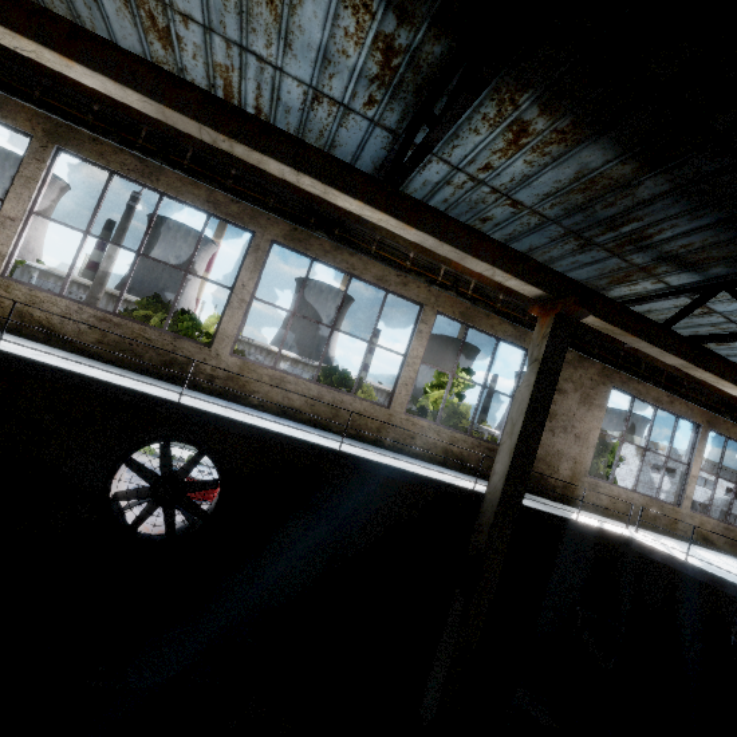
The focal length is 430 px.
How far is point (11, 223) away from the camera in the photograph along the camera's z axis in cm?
799

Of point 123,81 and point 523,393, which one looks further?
point 523,393

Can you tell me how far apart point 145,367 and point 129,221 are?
6.33m

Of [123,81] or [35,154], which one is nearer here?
[123,81]

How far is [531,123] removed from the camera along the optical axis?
626 centimetres

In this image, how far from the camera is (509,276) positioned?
7375 mm

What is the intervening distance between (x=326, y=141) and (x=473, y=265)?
12.8 ft

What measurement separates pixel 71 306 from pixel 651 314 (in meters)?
13.2

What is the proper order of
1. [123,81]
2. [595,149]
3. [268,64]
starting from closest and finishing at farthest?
1. [123,81]
2. [595,149]
3. [268,64]

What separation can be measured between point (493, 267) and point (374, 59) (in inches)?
140

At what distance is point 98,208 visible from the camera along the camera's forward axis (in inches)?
331

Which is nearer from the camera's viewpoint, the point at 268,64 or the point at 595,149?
the point at 595,149

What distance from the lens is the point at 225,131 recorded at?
6048 mm

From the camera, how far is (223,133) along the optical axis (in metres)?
6.04

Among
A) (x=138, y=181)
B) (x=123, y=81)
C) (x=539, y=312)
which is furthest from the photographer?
(x=138, y=181)

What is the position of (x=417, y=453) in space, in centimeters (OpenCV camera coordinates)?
(118, 203, 1017)

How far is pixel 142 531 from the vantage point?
8.78 m

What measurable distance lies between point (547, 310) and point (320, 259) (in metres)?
4.86

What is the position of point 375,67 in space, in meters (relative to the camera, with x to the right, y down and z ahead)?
(0.12, -4.39, 6.26)

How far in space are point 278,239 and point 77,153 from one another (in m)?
3.86

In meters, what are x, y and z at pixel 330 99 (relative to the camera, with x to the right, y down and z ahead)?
(-0.63, -4.52, 7.26)

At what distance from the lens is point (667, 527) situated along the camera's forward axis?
1236 centimetres

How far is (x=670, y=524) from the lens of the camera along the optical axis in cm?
1239
